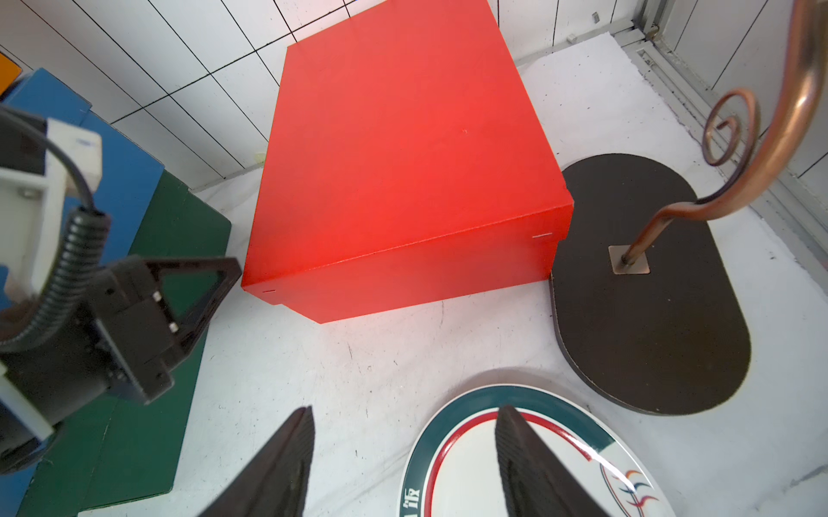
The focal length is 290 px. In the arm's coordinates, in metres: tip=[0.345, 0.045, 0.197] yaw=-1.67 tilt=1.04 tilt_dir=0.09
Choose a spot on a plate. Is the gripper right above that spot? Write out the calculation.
Plate: at (471, 394)
Going straight down, the gripper lands at: (469, 437)
Error right in the image ≈ 0.005 m
Error up in the image ≈ 0.029 m
Image right, in the arm's axes = (cos(yaw), sin(yaw)) = (cos(-1.67), sin(-1.67)) = (-0.099, -0.995)
Image up, in the arm's axes = (-sin(yaw), cos(yaw)) = (0.995, -0.099)
Move = error right × image right + error up × image up = 0.005 × (-0.099, -0.995) + 0.029 × (0.995, -0.099) = (0.028, -0.008) m
Goal = tip + move = (0.345, 0.045) + (0.028, -0.008) = (0.373, 0.037) m
Distance to move = √(0.028² + (-0.008)²) = 0.029 m
Lined up (within 0.02 m)? 0.029 ≥ 0.02, so no
